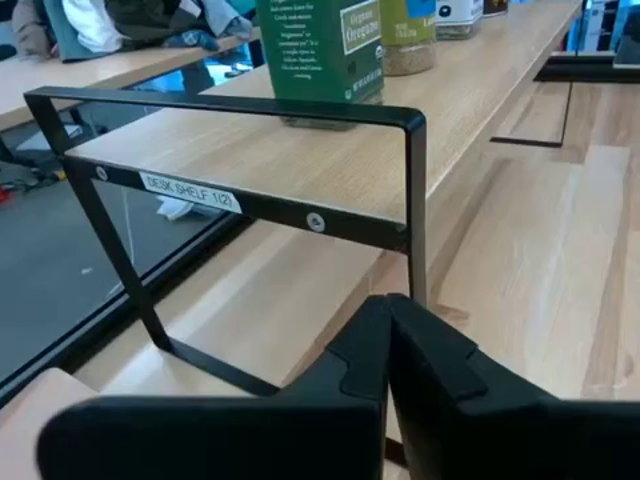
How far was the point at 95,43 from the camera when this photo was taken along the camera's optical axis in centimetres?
121.5

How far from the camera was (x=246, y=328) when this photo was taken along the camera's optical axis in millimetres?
315

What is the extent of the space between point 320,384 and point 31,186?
3.312m

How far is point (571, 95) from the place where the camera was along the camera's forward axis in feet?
1.977

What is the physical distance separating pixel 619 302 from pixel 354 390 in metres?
0.296

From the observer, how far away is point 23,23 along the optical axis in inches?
50.93

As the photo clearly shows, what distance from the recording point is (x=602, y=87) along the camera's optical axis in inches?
23.96

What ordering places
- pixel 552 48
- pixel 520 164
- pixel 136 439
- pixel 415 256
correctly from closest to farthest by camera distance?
pixel 136 439
pixel 415 256
pixel 552 48
pixel 520 164

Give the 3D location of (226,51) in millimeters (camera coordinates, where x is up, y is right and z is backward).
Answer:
(527, -261, -1215)

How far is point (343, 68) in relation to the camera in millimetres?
186

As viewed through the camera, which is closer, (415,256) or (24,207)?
(415,256)

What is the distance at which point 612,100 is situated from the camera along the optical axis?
567mm

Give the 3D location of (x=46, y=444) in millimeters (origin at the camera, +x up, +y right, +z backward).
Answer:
(-17, -23, -37)

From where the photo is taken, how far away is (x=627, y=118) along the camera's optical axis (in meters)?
0.513

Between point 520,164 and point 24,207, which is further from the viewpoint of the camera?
point 24,207

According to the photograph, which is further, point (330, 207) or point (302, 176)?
point (302, 176)

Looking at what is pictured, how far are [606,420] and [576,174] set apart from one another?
46.9cm

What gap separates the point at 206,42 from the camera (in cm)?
115.4

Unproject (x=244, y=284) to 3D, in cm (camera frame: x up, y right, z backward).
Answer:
(-3.7, -6.1, -35.7)

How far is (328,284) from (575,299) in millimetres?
178

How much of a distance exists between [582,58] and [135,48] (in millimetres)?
1139

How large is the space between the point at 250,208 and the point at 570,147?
446 mm

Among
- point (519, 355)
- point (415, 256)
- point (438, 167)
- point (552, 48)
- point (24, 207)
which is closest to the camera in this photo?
point (415, 256)
